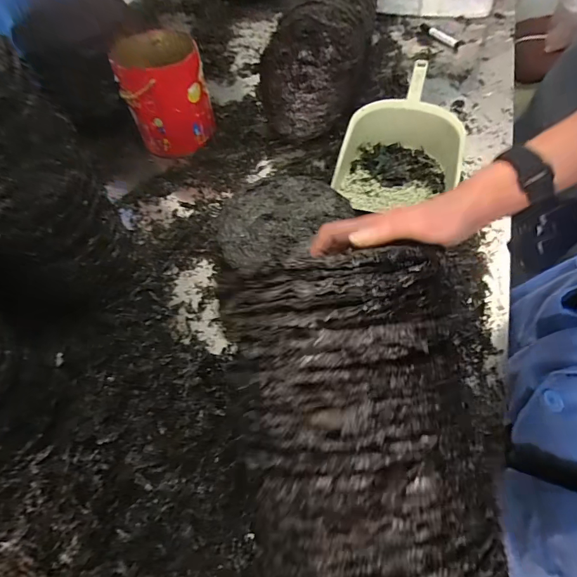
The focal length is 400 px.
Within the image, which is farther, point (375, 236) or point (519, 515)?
point (519, 515)

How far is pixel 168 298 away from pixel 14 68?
37.2cm

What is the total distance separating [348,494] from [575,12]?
1.491m

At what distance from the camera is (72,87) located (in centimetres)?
81.9

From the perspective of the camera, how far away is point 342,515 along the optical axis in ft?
0.879

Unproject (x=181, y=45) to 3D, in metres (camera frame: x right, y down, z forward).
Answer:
(-0.213, -0.483, 0.796)

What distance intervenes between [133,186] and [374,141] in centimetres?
50.1

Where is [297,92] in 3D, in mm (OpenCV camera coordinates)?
(18, -391, 798)

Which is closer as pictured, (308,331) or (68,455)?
(308,331)

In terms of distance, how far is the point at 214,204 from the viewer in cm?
78.8

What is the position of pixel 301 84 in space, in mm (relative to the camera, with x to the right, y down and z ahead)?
(26, -402, 786)

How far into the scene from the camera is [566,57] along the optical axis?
103.5cm

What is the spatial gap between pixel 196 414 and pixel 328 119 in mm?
625

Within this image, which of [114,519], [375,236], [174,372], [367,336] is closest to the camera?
[367,336]

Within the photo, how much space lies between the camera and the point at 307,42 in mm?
744

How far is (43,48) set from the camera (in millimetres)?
769

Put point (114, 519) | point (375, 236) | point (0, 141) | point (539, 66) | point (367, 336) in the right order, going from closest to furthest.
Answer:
point (367, 336) < point (375, 236) < point (0, 141) < point (114, 519) < point (539, 66)

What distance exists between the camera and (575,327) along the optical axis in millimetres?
369

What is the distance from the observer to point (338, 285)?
0.898 ft

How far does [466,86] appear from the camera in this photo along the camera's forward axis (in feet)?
3.033

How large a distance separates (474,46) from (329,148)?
1.740ft

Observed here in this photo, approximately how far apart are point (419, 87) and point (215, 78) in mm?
516
